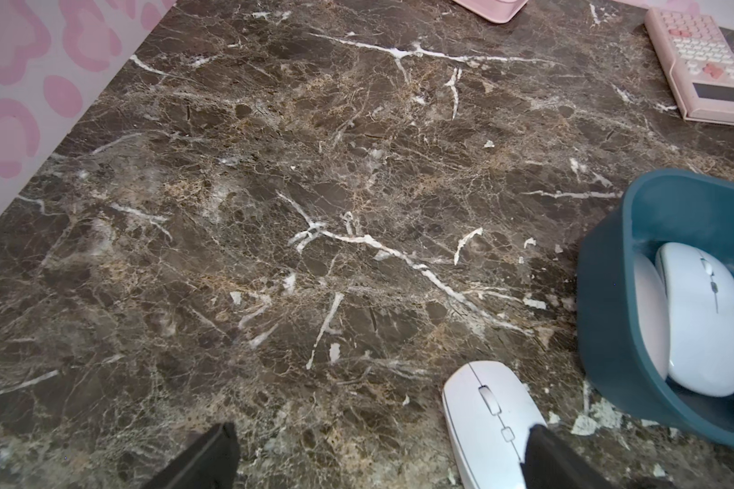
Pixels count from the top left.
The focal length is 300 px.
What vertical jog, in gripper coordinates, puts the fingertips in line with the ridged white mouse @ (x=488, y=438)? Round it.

You'd move 7 cm down.

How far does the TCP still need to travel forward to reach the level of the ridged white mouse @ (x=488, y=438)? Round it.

That'd be 5 cm.

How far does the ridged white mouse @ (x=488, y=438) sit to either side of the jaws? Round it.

Something like 6 cm right.

